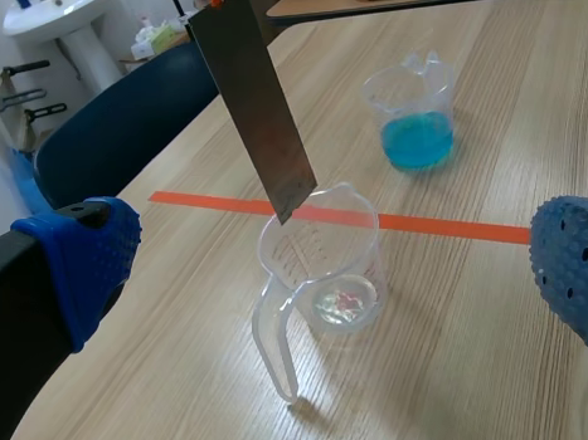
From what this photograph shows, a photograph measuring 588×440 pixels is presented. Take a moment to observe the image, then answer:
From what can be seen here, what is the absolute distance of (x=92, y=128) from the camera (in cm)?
76.5

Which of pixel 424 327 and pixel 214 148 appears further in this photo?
pixel 214 148

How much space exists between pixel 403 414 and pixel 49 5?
2570mm

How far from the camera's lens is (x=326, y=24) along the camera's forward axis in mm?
924

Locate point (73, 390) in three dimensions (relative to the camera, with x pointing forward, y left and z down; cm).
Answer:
(44.7, 19.7, 15.3)

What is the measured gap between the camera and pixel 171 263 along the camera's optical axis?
0.54 m

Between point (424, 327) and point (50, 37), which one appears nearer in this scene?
point (424, 327)

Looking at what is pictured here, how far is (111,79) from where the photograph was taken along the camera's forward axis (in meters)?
2.48

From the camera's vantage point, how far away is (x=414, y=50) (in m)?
0.73

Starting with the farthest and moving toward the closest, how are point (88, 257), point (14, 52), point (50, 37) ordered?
point (14, 52) → point (50, 37) → point (88, 257)

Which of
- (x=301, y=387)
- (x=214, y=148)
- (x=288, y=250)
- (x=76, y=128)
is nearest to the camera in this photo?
(x=301, y=387)

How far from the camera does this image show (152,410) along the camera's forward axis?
0.41 m

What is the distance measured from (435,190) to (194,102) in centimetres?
51.3

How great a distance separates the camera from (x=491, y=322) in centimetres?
36.7

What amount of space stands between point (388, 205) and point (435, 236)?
6.8cm

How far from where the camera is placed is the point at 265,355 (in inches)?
13.70

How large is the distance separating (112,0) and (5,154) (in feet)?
2.94

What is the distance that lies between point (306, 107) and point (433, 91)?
0.22 m

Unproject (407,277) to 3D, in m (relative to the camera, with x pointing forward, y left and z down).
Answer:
(0.424, -0.096, 0.049)

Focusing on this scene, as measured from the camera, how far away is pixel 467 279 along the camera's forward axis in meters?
0.40

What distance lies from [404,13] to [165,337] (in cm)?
68.9

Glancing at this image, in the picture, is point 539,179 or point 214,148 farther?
point 214,148

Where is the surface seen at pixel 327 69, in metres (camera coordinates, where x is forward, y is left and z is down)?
(0.775, -0.054, -0.239)
